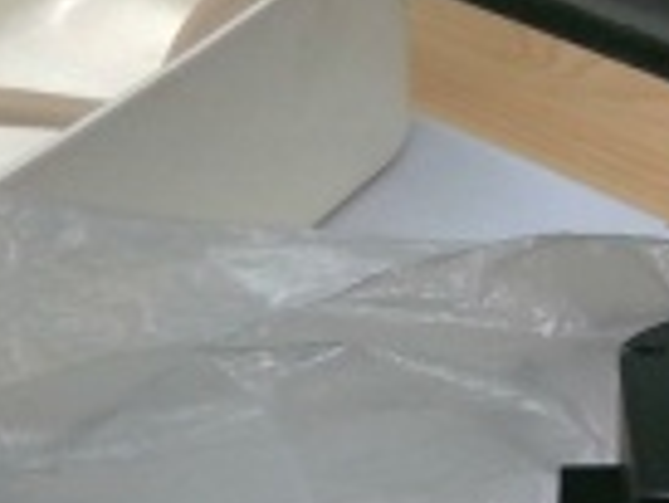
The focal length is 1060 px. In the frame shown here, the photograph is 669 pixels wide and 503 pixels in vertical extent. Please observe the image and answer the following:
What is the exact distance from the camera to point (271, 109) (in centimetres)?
30.4

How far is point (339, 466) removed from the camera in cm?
21.7

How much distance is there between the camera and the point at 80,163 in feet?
0.853

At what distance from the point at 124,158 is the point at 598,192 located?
15.7 cm

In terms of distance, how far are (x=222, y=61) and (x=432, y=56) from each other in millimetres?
178

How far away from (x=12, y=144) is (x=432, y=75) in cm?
15.2

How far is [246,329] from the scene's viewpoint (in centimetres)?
22.9

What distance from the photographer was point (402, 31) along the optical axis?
339 millimetres

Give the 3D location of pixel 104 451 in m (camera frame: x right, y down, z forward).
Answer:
(-0.046, 0.042, 0.234)

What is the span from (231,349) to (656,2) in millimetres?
1312

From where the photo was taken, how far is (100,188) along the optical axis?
268 mm

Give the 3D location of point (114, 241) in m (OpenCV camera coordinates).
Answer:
(-0.043, -0.001, 0.236)

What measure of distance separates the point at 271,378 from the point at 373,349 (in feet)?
0.075

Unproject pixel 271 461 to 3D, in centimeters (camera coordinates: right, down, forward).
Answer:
(-1.2, 4.3, 22.2)

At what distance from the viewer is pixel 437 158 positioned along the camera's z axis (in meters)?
0.376

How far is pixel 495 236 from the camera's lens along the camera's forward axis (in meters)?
0.347

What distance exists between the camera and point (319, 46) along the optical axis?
12.13 inches
